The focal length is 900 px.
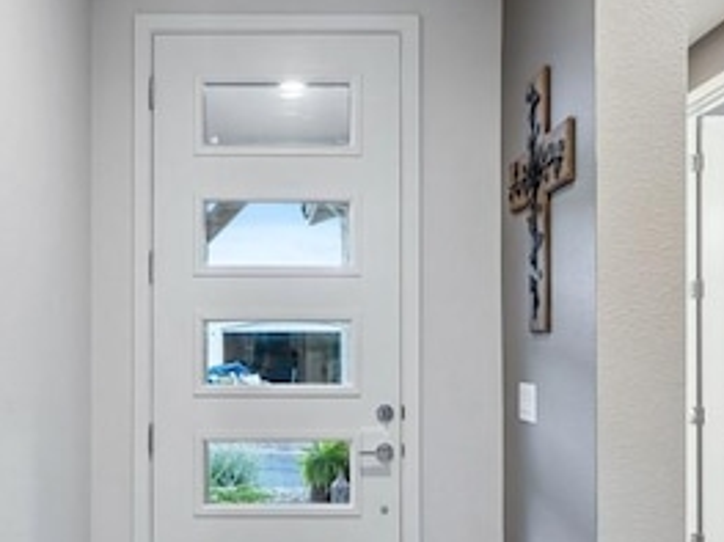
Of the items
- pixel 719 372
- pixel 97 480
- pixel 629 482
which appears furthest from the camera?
pixel 719 372

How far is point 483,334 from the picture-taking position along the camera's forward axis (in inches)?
127

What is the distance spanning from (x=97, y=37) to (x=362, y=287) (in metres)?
1.28

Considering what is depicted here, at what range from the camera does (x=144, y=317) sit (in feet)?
10.3

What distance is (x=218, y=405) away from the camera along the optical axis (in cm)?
314

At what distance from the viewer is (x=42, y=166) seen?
8.28 feet

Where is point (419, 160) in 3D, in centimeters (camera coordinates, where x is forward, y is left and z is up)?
(324, -20, 38)

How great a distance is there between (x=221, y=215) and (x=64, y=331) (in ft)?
2.42

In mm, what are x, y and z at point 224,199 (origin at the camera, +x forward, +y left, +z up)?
(3202, 490, 247)

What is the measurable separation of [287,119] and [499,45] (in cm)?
80

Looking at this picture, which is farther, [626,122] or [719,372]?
[719,372]

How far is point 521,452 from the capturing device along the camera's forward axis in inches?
115

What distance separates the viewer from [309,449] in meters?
3.17

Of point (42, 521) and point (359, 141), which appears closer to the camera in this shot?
point (42, 521)

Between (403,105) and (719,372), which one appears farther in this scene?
(719,372)

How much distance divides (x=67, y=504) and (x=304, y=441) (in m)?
0.85

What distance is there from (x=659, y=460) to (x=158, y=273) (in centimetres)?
178

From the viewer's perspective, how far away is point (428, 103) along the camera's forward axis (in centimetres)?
327

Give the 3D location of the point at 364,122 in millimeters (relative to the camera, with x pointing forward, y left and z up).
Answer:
(3256, -6, 519)

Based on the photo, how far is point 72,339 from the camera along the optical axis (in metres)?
2.84

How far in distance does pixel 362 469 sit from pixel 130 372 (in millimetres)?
885

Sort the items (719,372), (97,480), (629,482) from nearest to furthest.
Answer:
(629,482) → (97,480) → (719,372)

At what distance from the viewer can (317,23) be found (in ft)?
10.7
